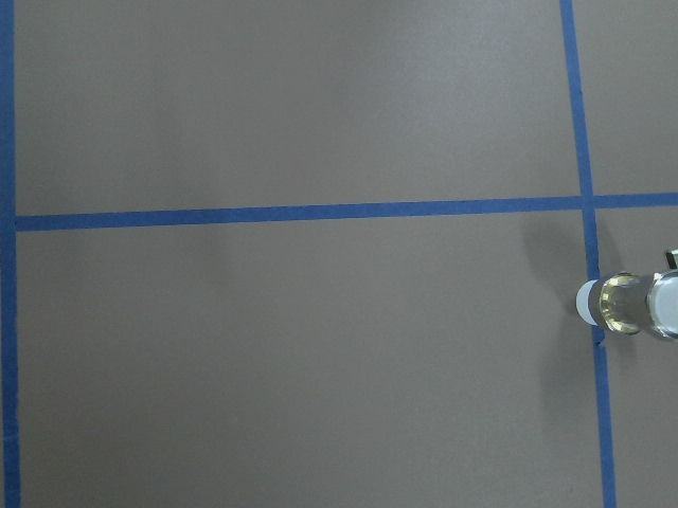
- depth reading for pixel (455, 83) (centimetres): 35.6
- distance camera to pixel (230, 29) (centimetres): 34.1
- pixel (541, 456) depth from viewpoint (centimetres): 34.8
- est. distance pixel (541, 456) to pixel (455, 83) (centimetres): 27.5
